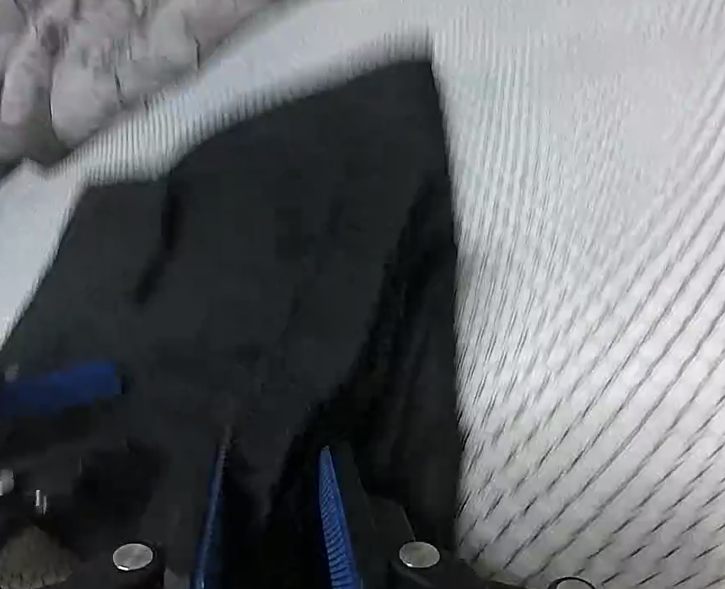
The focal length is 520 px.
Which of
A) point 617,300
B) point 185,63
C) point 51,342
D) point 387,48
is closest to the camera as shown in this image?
point 617,300

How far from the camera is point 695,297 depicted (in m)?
0.134

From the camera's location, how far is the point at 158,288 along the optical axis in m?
0.222

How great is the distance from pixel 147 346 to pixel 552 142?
189 mm

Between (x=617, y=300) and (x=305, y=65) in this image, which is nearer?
(x=617, y=300)

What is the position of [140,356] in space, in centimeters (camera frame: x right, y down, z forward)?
(-9.1, 2.5, 20.0)

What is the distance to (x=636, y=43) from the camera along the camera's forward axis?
21.4 cm

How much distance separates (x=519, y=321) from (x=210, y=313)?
0.378ft

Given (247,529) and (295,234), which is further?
(295,234)

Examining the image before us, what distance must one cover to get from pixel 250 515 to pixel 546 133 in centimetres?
18.4

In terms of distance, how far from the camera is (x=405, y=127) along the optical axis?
21.7 cm

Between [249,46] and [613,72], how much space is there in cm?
38.8

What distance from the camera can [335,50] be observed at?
0.371m

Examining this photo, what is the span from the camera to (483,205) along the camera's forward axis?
0.196m

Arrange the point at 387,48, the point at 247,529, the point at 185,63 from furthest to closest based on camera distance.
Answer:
the point at 185,63 → the point at 387,48 → the point at 247,529

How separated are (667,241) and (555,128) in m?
0.077

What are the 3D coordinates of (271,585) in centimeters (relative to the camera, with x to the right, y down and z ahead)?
(-2.0, 7.0, 11.0)

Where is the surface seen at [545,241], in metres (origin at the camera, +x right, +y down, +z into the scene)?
(0.064, -0.019, 0.173)

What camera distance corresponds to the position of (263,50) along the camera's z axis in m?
0.452

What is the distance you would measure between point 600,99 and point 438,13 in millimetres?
176

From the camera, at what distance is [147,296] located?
8.77 inches

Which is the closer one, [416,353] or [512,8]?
[416,353]

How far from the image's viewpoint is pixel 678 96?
0.595 feet
